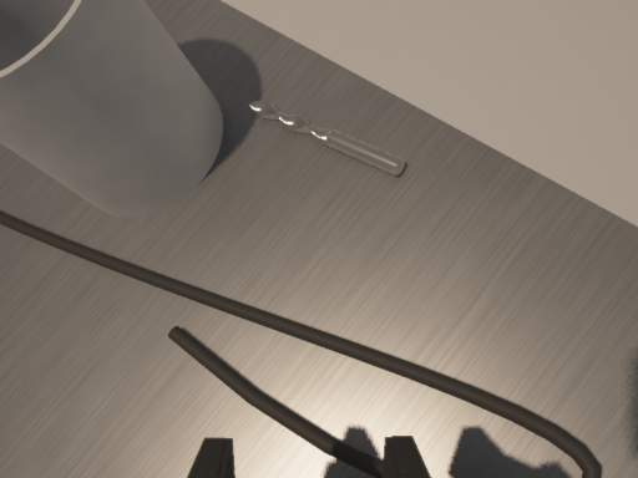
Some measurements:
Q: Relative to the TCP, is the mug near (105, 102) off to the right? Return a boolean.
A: false
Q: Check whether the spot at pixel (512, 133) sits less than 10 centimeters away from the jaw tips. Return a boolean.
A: false
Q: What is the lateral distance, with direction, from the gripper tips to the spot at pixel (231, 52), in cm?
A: left: 4.3
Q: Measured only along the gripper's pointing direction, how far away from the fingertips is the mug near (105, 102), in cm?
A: 10.7
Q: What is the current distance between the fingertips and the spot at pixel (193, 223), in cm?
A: 15.8
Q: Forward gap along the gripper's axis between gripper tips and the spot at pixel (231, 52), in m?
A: 0.215
